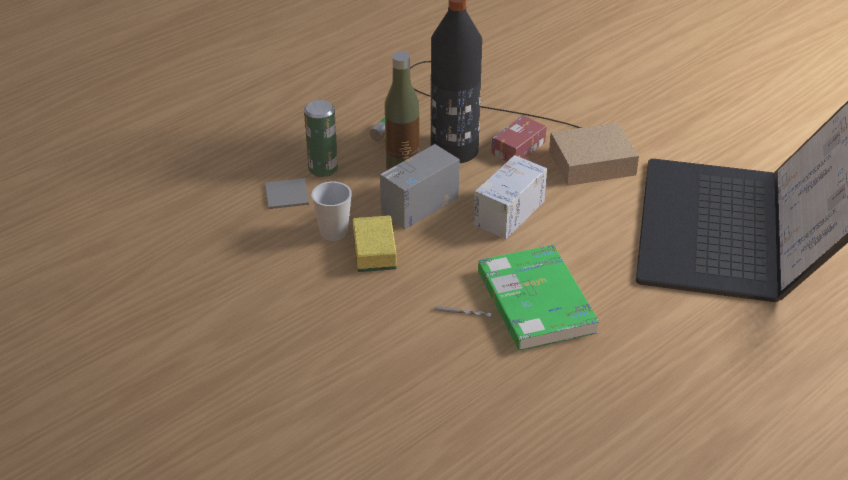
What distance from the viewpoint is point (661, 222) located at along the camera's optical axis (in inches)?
81.84

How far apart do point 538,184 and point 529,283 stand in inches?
8.65

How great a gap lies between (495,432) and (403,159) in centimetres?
61.0

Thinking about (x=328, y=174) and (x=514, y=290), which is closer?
(x=514, y=290)

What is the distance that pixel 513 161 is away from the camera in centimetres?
210.7

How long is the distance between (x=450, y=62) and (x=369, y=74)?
0.394 metres

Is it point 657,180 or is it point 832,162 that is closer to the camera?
point 832,162

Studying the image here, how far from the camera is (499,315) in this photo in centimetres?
192.4

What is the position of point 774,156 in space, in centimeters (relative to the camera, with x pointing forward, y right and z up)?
(224.1, 63.6, 15.1)

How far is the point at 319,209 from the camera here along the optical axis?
201.5cm

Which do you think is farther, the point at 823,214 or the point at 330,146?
the point at 330,146

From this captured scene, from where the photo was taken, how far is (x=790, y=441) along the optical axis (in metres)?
1.730

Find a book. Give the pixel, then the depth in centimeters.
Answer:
(537, 297), 191.9 centimeters

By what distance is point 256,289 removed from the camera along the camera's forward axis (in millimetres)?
1970

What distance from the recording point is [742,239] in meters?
2.045

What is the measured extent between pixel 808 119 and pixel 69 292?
137.5 centimetres

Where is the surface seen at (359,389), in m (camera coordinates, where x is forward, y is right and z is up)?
(1.806, -0.094, -0.219)

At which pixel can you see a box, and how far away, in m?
[419, 186], 2.052 m

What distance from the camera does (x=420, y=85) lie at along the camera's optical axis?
242.0 cm
